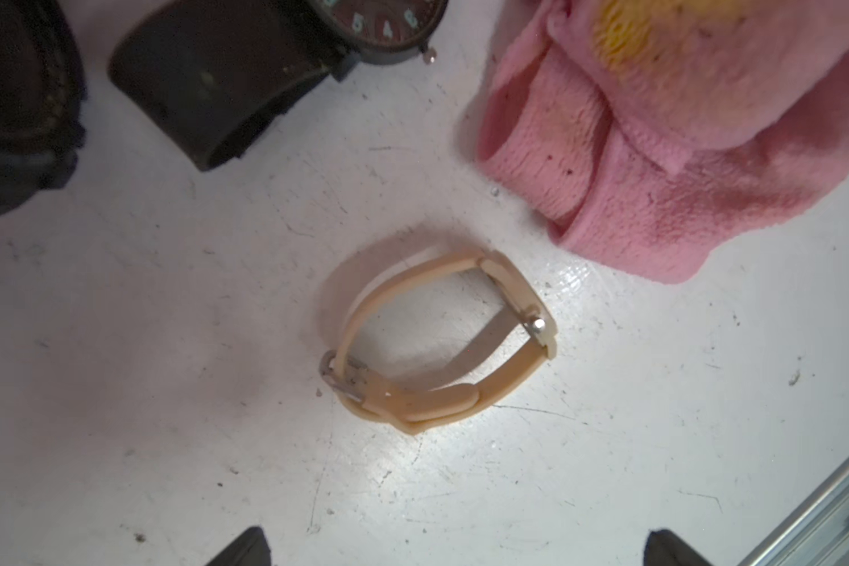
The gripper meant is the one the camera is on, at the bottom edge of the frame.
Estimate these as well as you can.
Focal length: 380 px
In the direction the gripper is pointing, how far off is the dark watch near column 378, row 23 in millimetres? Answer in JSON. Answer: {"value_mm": 53}
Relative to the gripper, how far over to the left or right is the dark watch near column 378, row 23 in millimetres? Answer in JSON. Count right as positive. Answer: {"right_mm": -18}
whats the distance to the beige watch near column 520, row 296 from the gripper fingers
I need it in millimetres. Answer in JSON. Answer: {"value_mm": 64}
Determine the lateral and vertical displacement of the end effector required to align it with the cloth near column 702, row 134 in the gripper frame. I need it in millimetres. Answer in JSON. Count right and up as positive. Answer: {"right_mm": 67, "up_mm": 87}
